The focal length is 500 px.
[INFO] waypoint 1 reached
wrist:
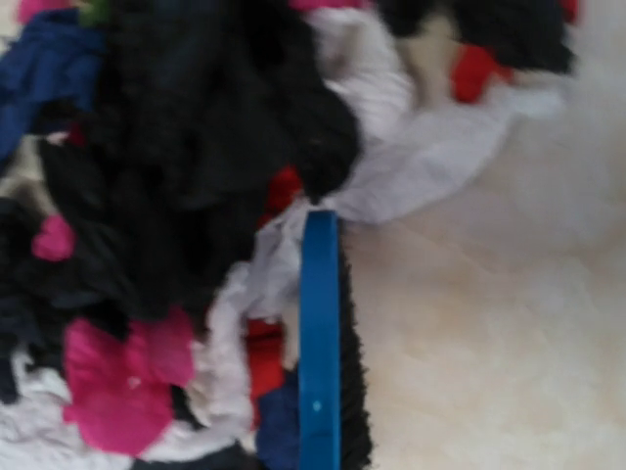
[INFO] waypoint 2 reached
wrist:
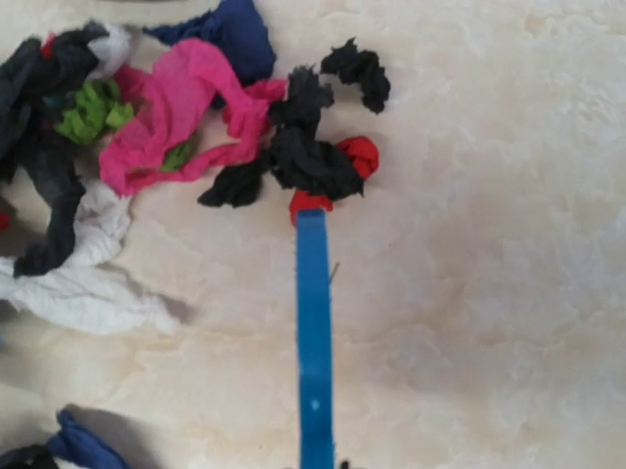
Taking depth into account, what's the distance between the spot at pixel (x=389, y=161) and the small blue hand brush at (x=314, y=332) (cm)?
About 16.4 cm.
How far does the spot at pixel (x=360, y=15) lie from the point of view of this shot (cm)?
30.8 cm from the camera.
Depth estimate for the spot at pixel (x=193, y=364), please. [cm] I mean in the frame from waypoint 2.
That's 25.0 cm.
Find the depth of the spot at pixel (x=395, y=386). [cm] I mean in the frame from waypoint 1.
Close to 18.7 cm.
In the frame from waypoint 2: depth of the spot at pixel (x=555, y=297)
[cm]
26.8 cm.
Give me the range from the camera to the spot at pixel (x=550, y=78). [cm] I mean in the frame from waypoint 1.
It's 17.7 cm away.
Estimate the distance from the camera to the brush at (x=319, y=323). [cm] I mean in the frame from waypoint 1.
13.4 cm or so.
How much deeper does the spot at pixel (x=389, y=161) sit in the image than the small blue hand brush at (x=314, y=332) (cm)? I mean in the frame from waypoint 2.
Depth difference is 14.1 cm.
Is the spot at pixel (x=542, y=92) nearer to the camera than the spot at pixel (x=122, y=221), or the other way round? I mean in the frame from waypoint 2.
The spot at pixel (x=122, y=221) is nearer.
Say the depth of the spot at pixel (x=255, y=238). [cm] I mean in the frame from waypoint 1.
15.9 cm from the camera.
